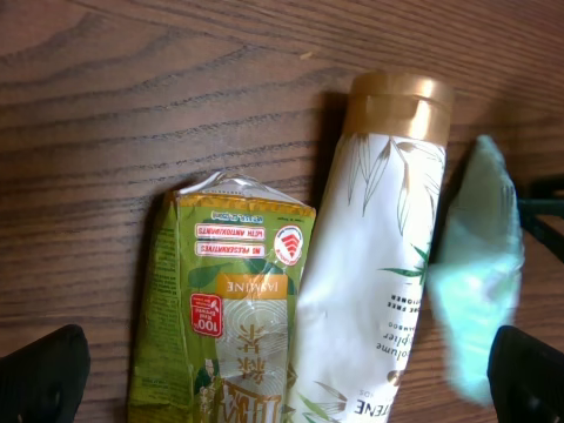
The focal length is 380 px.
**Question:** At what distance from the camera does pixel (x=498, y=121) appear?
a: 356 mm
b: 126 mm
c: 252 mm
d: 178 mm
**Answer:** c

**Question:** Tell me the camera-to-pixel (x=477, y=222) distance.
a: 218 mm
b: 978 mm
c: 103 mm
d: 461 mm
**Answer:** a

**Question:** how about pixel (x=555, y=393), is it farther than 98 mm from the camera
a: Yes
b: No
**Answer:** b

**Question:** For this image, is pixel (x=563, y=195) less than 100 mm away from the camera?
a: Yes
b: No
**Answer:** b

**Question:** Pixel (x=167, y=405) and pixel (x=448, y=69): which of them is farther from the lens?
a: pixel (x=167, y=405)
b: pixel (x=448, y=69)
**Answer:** b

